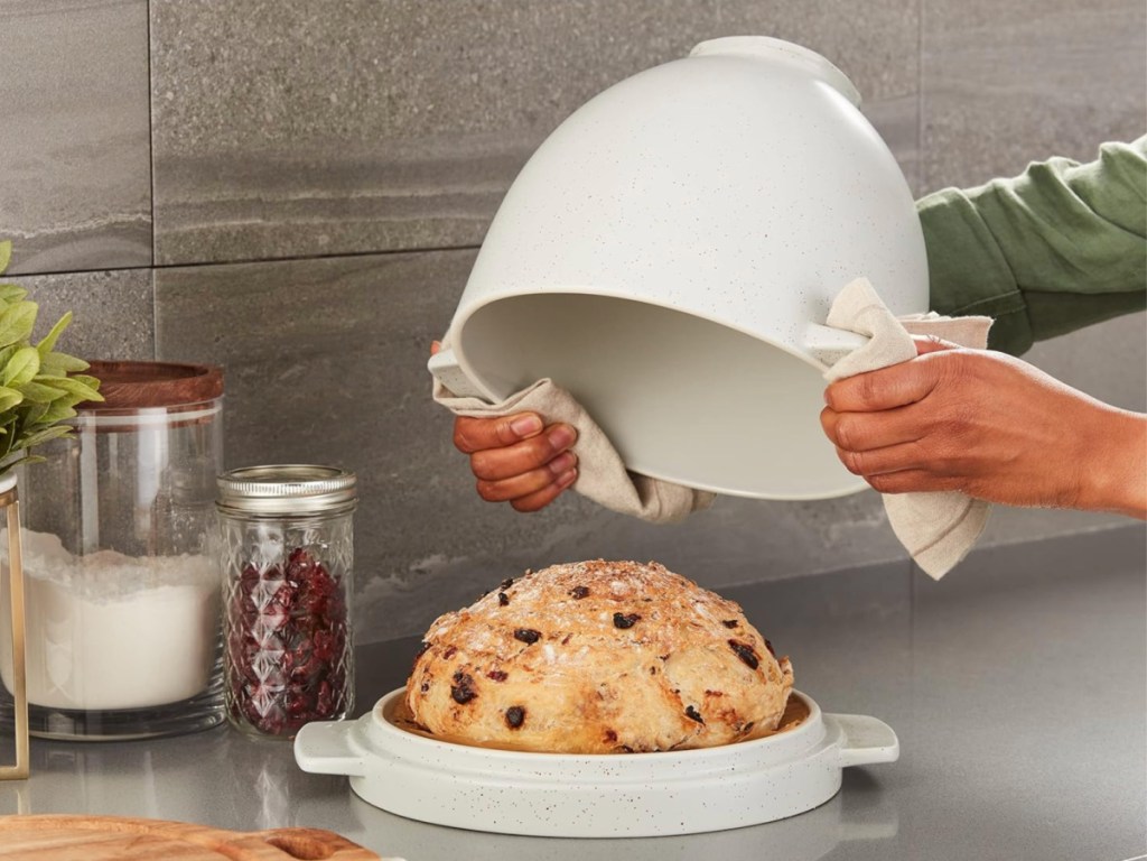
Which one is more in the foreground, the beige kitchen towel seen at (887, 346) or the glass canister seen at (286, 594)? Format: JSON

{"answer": "beige kitchen towel"}

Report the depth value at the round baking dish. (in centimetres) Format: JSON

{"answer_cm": 126}

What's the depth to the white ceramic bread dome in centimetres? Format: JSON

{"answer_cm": 120}

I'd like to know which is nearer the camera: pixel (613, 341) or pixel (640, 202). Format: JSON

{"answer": "pixel (640, 202)"}

